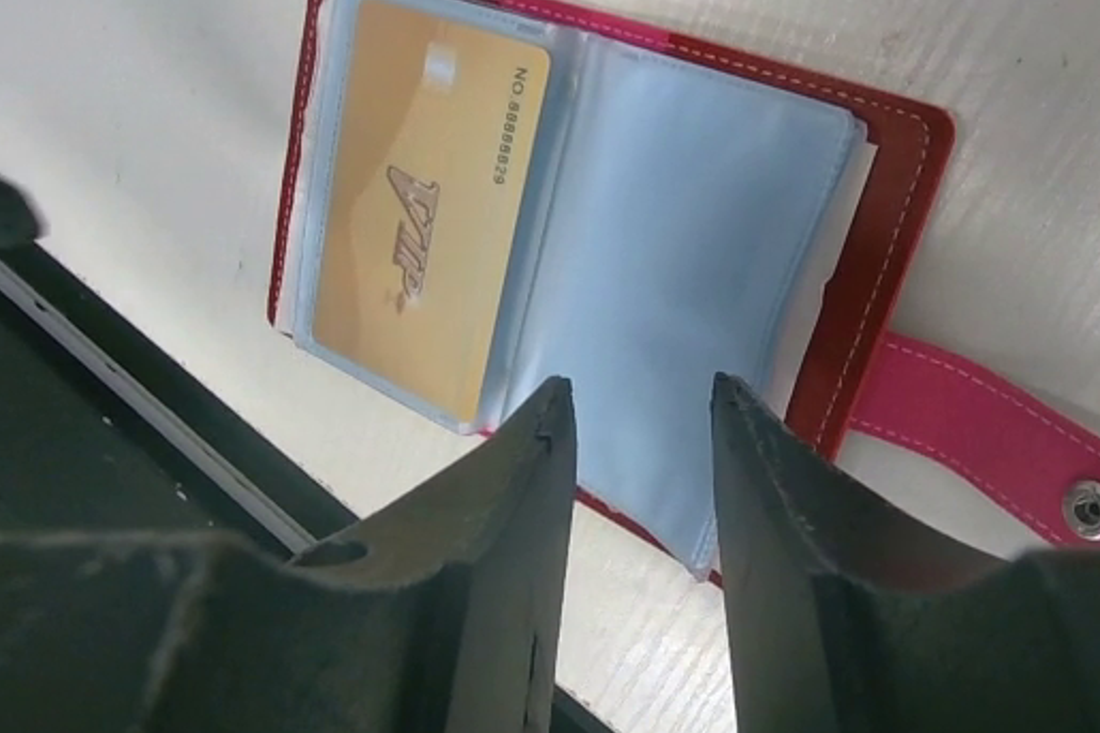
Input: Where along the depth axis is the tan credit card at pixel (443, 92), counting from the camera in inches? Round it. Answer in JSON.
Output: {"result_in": 7}
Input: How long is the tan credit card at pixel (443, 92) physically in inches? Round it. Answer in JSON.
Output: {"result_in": 3}
